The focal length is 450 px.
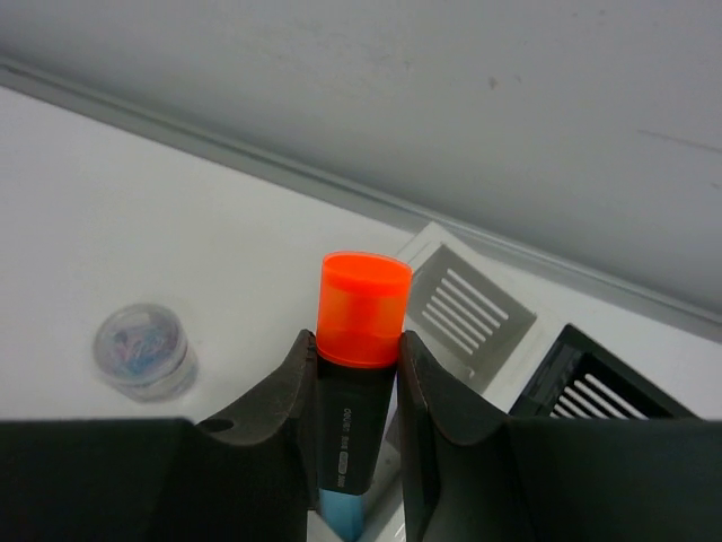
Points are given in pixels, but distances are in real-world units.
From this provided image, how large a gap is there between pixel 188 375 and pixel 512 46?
0.36 m

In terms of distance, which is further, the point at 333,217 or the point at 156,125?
the point at 156,125

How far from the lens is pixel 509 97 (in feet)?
1.28

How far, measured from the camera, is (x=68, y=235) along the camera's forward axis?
39.3cm

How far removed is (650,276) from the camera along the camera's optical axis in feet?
1.59

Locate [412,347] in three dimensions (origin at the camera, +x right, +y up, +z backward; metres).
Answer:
(0.013, -0.020, -0.125)

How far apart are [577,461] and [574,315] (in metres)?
0.44

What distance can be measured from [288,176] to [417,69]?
0.18 meters

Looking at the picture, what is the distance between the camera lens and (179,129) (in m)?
0.51

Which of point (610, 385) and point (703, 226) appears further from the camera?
point (703, 226)

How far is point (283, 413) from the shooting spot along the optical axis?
81 millimetres

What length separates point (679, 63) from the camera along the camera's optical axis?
0.33 metres

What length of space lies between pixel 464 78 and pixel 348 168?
6.69 inches

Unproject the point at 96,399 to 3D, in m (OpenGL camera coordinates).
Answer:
(-0.200, -0.093, -0.326)

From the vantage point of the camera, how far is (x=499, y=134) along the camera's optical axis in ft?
1.38

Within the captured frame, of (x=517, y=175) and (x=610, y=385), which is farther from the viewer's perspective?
(x=517, y=175)

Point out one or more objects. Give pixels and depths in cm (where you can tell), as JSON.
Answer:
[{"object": "black bin", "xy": [592, 385], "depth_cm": 27.6}, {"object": "white bin", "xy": [468, 308], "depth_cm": 30.9}, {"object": "orange cap", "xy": [361, 306], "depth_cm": 12.5}, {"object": "pale blue stick", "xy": [344, 514]}]

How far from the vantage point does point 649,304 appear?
1.563 feet
